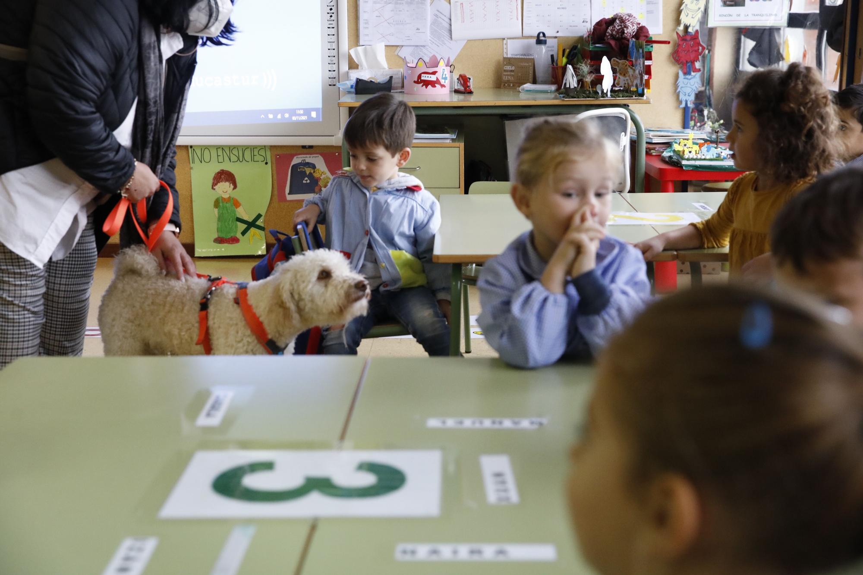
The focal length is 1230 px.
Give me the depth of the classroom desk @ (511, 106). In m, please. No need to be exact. 3.66 m
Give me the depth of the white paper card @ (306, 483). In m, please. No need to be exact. 1.48 m
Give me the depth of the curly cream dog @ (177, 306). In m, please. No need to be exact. 2.39 m
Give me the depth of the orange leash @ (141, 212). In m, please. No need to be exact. 2.27 m
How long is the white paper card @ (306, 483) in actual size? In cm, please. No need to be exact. 32 cm
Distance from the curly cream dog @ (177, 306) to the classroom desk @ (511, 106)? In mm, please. 1568 mm
